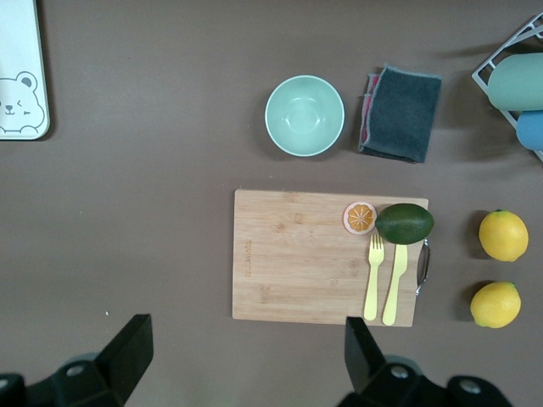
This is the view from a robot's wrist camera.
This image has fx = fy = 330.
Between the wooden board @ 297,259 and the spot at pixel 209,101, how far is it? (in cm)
30.9 centimeters
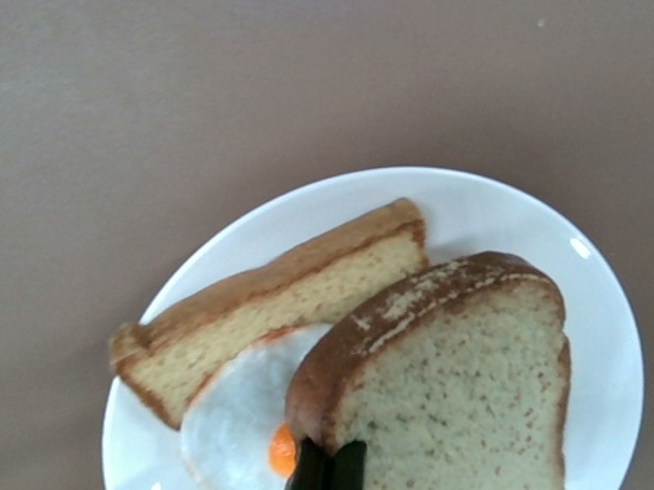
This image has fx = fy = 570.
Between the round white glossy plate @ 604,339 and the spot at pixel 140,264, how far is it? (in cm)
19.7 centimeters
